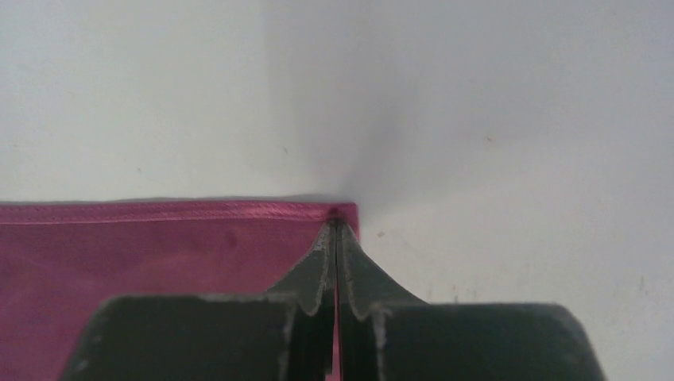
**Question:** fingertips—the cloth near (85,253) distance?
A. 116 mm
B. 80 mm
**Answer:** A.

